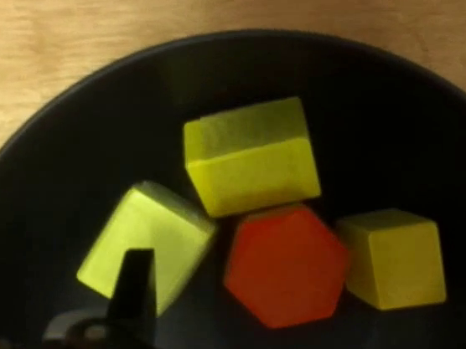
Toward the black bowl seen at (416,151), the green block seen at (156,223) must move in the image in this vertical direction: up.
For the red hexagonal block seen at (286,270) to get to the green block seen at (156,223), it must be dragged across the image to the left.
Carrying the red hexagonal block seen at (286,270) to the black bowl seen at (416,151) means a horizontal move to the right in the frame.
